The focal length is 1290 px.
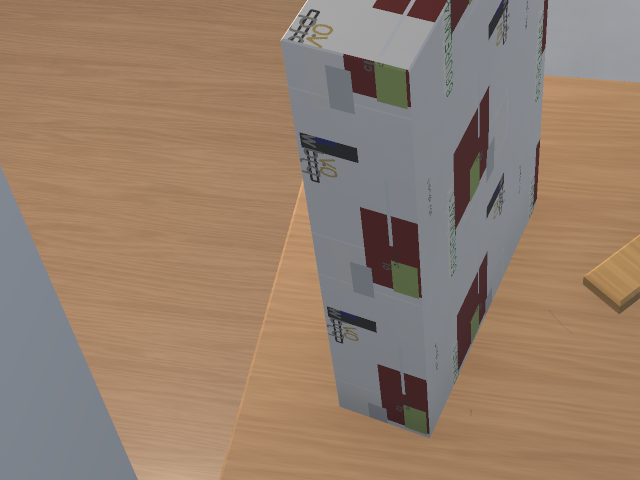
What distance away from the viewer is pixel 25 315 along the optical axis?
121.6 centimetres

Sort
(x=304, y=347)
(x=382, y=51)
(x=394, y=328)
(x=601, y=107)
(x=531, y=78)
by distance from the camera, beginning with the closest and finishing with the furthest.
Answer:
(x=382, y=51)
(x=394, y=328)
(x=531, y=78)
(x=304, y=347)
(x=601, y=107)

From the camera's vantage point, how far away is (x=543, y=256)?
801mm

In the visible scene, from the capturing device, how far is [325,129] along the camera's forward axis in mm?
554

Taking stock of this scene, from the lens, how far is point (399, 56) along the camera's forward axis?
20.02 inches

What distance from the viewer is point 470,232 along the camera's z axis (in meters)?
0.678

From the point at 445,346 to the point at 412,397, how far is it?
0.109 ft

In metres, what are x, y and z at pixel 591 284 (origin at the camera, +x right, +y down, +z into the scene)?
(0.163, 0.027, 0.774)

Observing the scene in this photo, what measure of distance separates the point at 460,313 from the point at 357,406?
83mm

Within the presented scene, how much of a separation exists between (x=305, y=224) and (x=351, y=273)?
206 millimetres

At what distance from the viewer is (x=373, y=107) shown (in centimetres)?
52.9

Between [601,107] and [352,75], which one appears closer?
[352,75]

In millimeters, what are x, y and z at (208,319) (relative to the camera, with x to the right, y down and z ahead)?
(-151, 108, 1751)

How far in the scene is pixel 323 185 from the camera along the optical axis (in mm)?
586

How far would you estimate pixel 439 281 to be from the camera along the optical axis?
645 millimetres

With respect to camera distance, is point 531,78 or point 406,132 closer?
point 406,132

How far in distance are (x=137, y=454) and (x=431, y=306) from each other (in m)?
1.056
